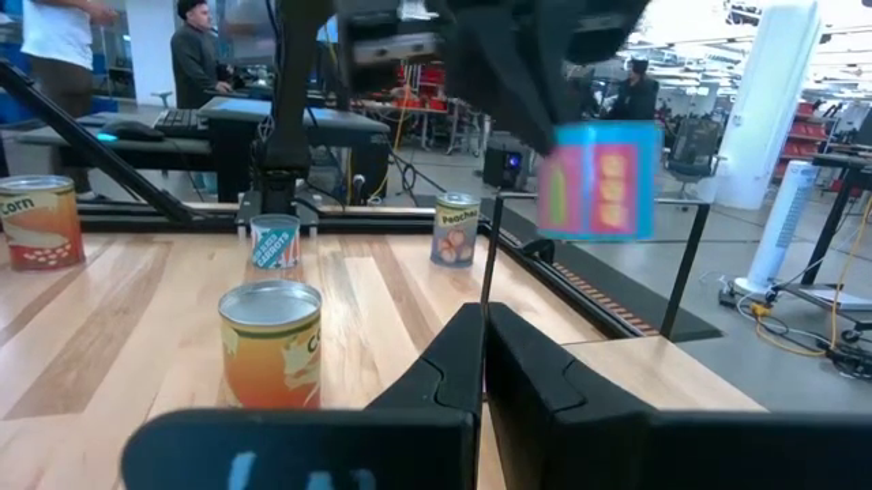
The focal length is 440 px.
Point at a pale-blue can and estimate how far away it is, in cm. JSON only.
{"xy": [600, 178], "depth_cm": 21.2}
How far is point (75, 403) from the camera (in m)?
0.329
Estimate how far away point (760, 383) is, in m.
1.836
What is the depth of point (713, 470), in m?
0.036
